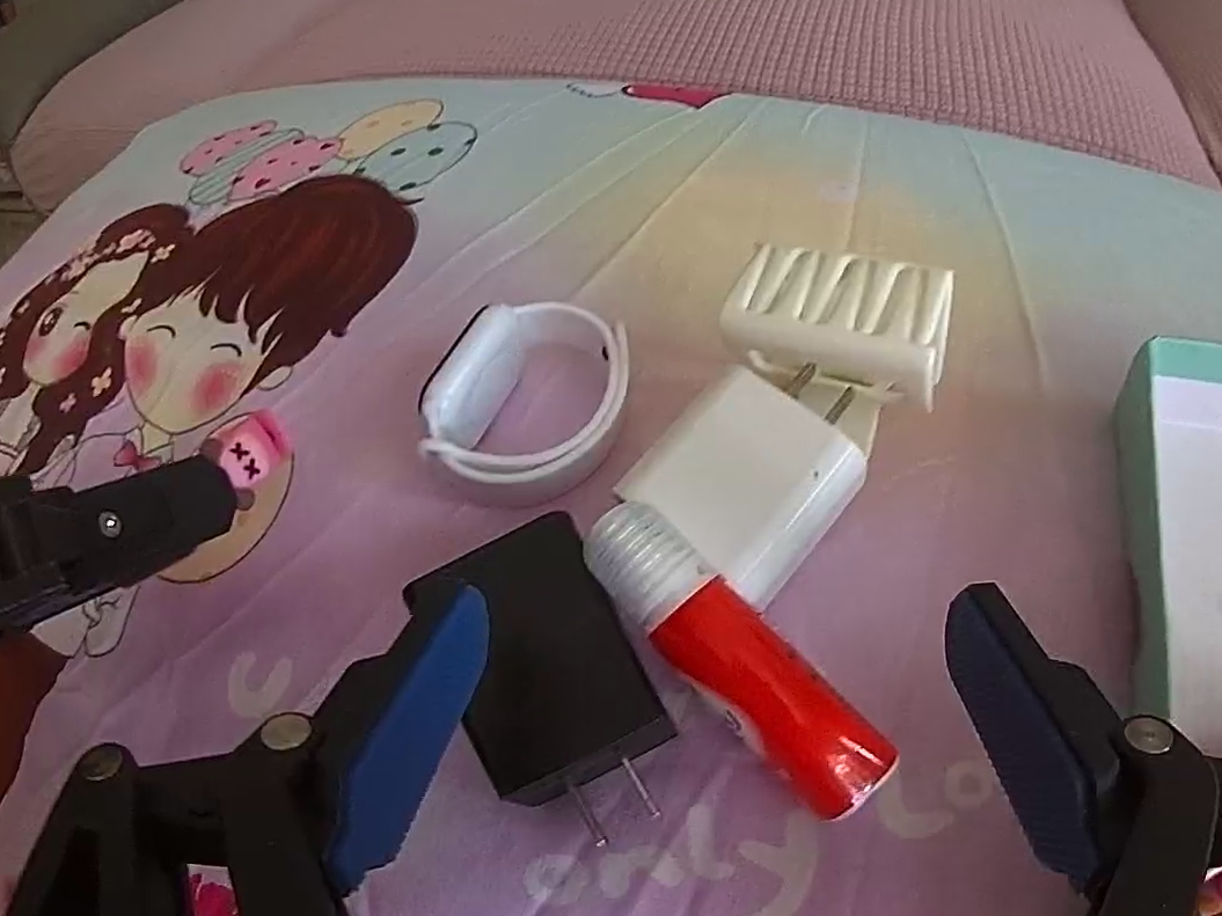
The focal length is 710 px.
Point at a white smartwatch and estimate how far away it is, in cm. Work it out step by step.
Location: (481, 368)
Endpoints: (419, 404), (623, 404)
Size in the image = 623 - 419 = 204 px
Real size ≈ 5.1 cm
Depth = focal length × real size / size in the image = 710 × 5.1 / 204 = 17.7 cm
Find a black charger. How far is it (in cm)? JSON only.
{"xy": [565, 709], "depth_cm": 12.4}
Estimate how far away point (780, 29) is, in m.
0.377
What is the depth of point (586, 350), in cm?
20.3
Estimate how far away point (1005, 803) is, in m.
0.122
